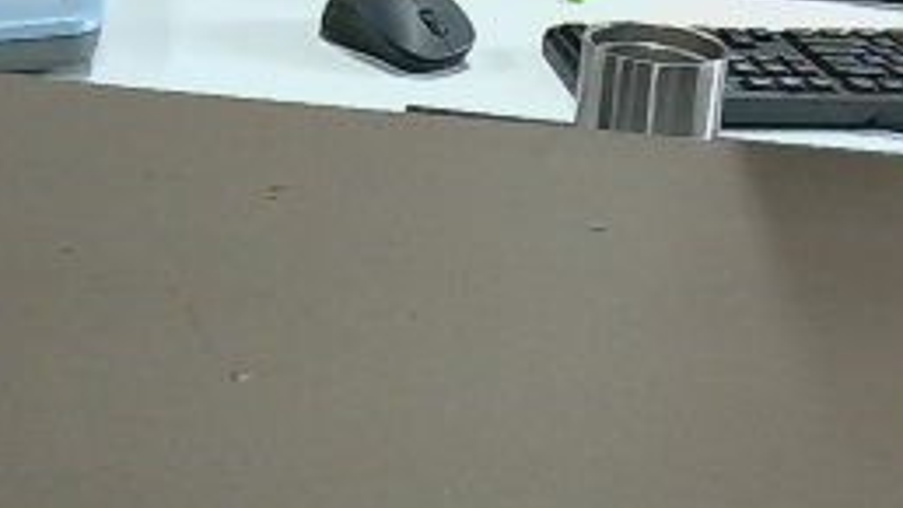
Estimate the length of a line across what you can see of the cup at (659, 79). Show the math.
True size ~ 5.5 cm
Edge pixels: (578, 72), (721, 85)
Size in pixels = sqrt((721 - 578)**2 + (85 - 72)**2) = 144 px
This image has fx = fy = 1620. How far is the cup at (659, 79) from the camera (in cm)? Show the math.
Distance from the camera = focal length * true size / size in pixels = 1620 * 5.5 / 144 = 61.9 cm
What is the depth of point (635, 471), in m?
0.38
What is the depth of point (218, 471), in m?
0.36
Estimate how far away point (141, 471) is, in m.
0.36
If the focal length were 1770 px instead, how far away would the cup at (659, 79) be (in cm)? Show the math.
Distance from the camera = focal length * true size / size in pixels = 1770 * 5.5 / 144 = 67.6 cm
